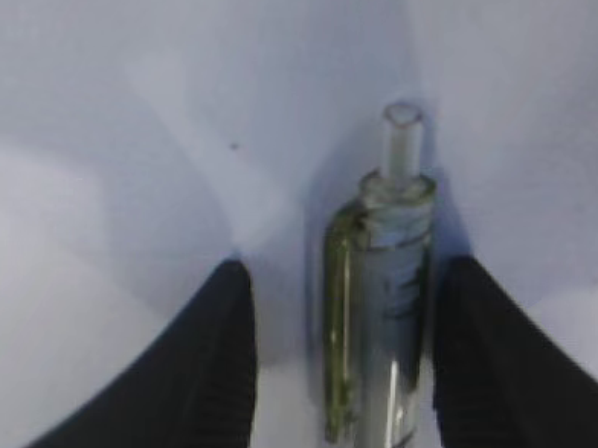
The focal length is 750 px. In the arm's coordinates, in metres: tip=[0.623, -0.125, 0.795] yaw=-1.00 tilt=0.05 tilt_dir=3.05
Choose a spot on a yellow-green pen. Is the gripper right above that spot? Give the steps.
Yellow-green pen: pixel (379, 305)
Spot straight below the gripper: (342, 281)
Gap right in the picture ≈ 0.005 m
Gap up in the picture ≈ 0.005 m (measured parallel to the ground, though from here the point appears below the landing spot)
Picture right, in the arm's axes = (cos(yaw), sin(yaw)) = (cos(-1.00), sin(-1.00)) = (0.540, -0.841)
Picture up, in the arm's axes = (-sin(yaw), cos(yaw)) = (0.841, 0.540)
Move = gap right * picture right + gap up * picture up = 0.005 * (0.540, -0.841) + 0.005 * (0.841, 0.540) = (0.007, -0.002) m
Target = tip + move = (0.623, -0.125) + (0.007, -0.002) = (0.630, -0.127) m
Length of the move = sqrt(0.007^2 + (-0.002)^2) = 0.007 m
Lined up (within 0.02 m)? 0.007 < 0.02, so yes
